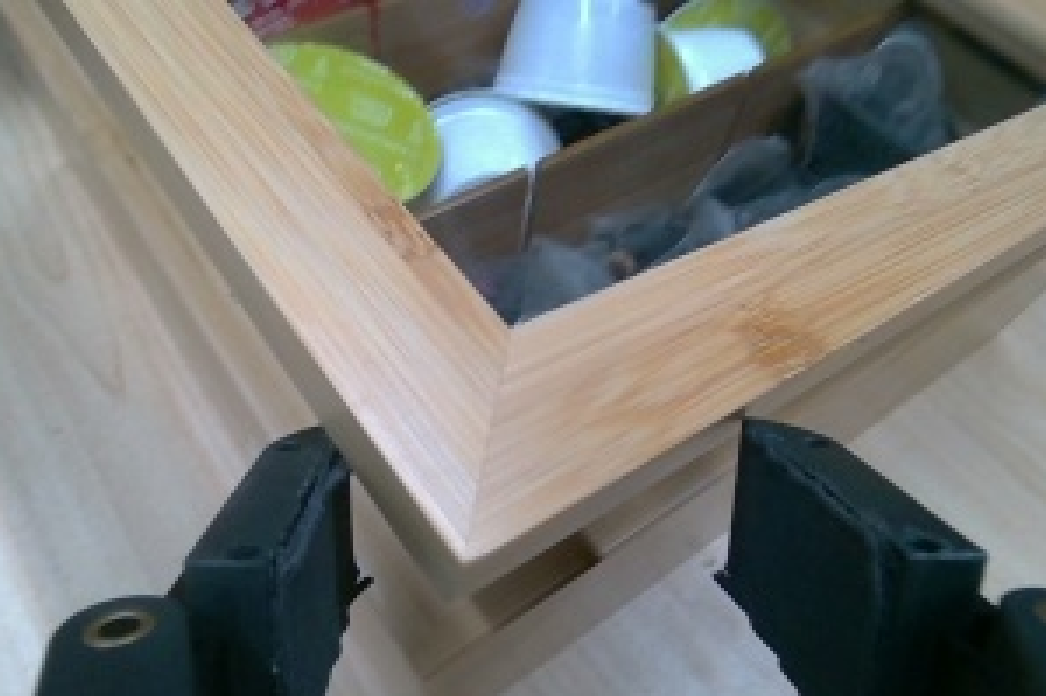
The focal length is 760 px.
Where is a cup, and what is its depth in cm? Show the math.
Position in the image: (578, 43)
Edges: (505, 57), (652, 57)
Size in pixels = 652 - 505 = 147 px
Real size ≈ 4.0 cm
Distance from the camera = focal length × real size / size in pixels = 760 × 4.0 / 147 = 20.7 cm
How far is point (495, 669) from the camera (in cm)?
14.8
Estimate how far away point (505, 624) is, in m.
0.107
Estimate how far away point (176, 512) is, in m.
0.200
